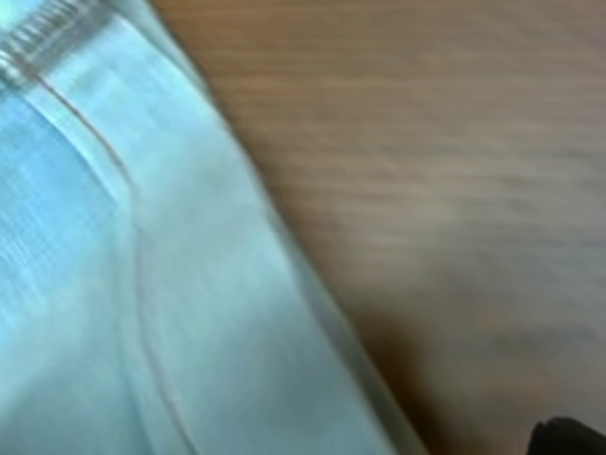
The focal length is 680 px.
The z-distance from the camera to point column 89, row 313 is 17.6 cm.
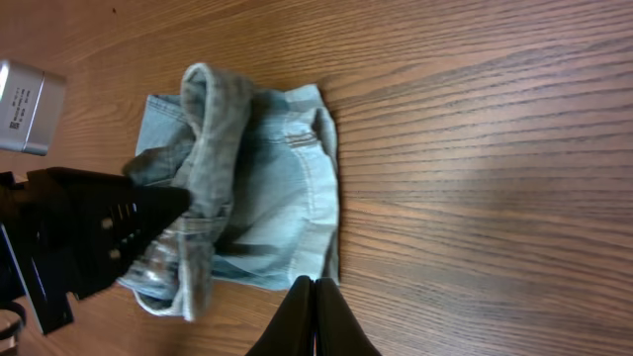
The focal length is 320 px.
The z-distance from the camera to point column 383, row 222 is 29.6 cm.
